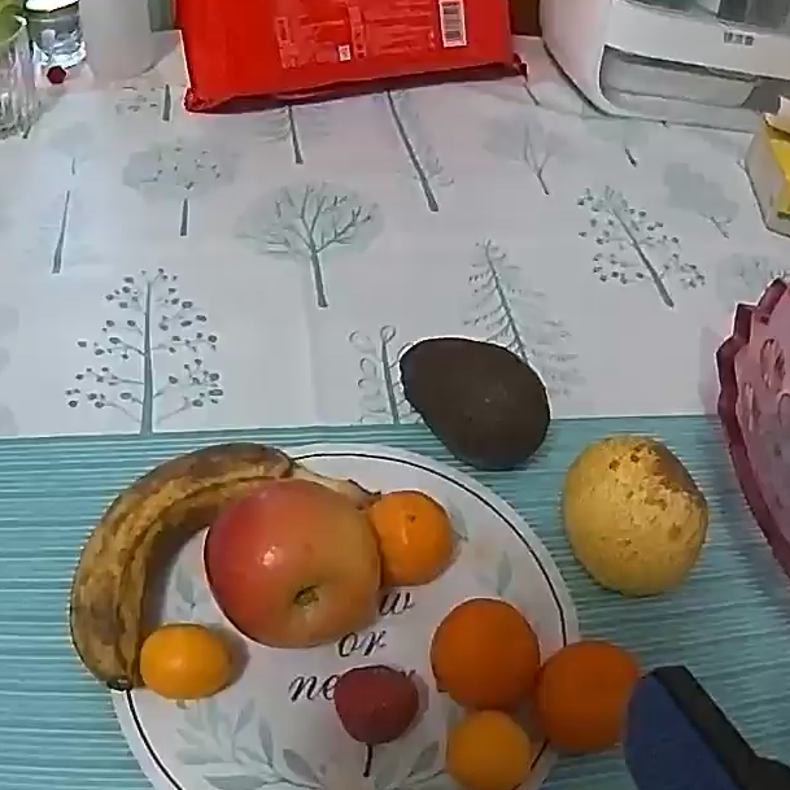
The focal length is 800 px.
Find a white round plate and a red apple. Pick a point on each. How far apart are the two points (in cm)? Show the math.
White round plate: pixel (256, 766), depth ≈ 30.2 cm
Red apple: pixel (291, 561), depth ≈ 30.0 cm
Gap across the image ≈ 8.6 cm
Depth gap = 30.2 − 30.0 = 0.2 cm
Total distance = √(gap across the image² + depth gap²) = √(8.6² + 0.2²) = 8.6 cm
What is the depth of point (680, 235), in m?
0.508
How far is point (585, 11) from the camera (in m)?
0.549
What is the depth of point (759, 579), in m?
0.345
